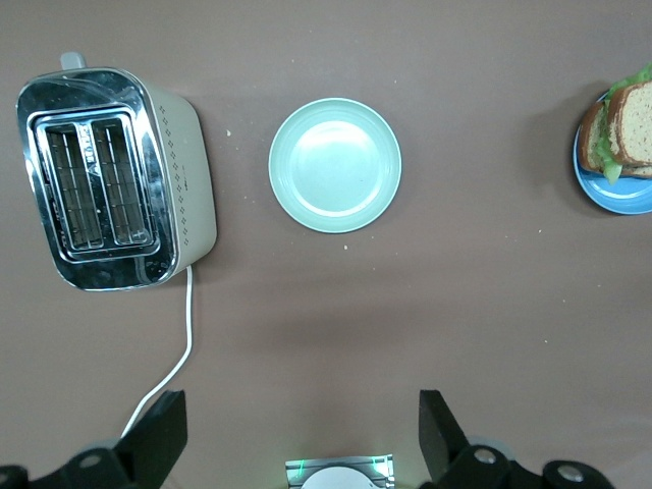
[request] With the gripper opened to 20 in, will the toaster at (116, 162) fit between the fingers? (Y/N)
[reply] Y.
